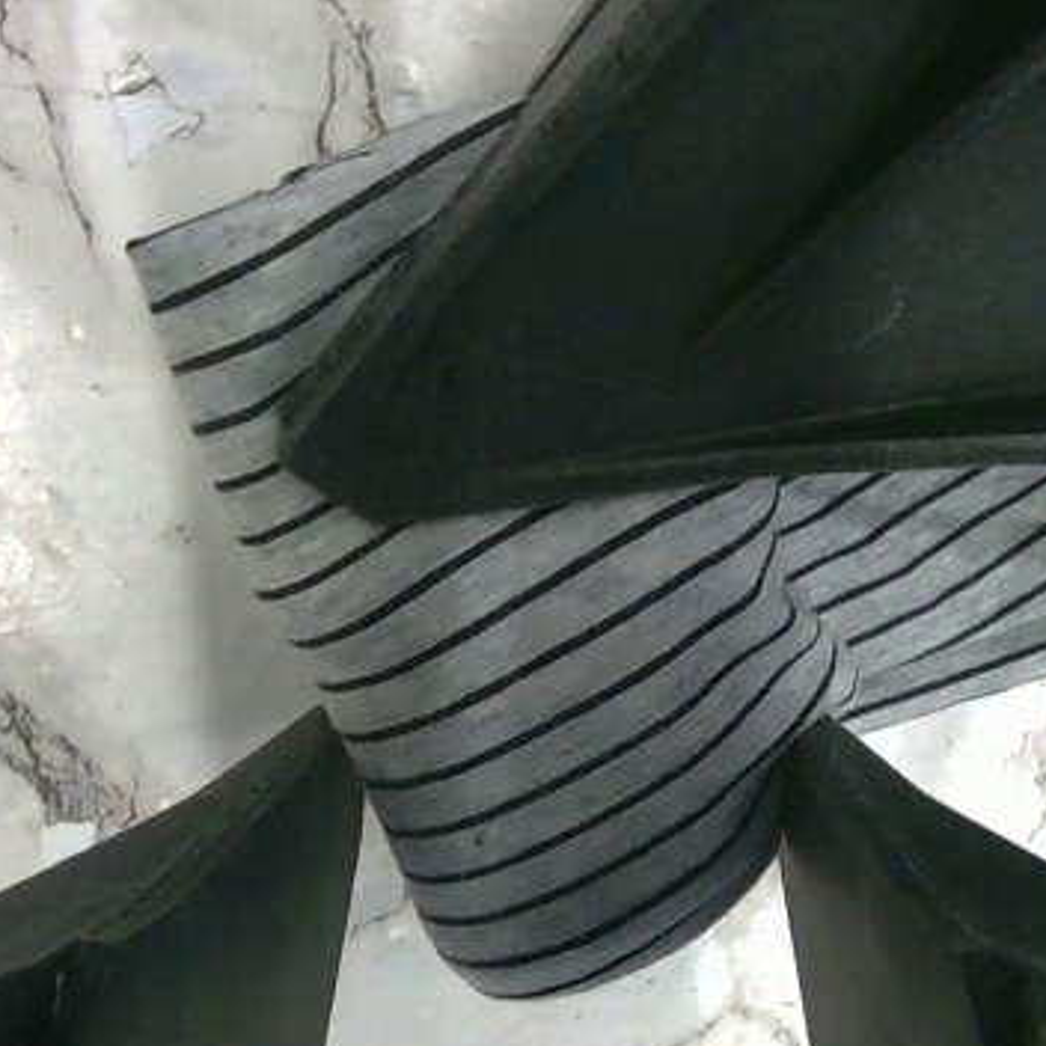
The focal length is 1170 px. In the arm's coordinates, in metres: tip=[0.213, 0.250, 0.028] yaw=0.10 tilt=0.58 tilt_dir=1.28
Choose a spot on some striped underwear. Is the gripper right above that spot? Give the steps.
Striped underwear: at (566, 687)
Spot straight below the gripper: (563, 728)
Offset right in the picture ≈ -0.005 m
Offset up in the picture ≈ 0.019 m
Picture right, in the arm's axes = (cos(yaw), sin(yaw)) = (cos(0.10), sin(0.10)) = (0.995, 0.100)
Picture up, in the arm's axes = (-sin(yaw), cos(yaw)) = (-0.100, 0.995)
Move = offset right · picture right + offset up · picture up = -0.005 · (0.995, 0.100) + 0.019 · (-0.100, 0.995) = (-0.007, 0.018) m
Goal = tip + move = (0.213, 0.250) + (-0.007, 0.018) = (0.206, 0.268) m
Length of the move = √((-0.007)² + 0.018²) = 0.019 m
Lined up (within 0.02 m)? 0.019 < 0.02, so yes
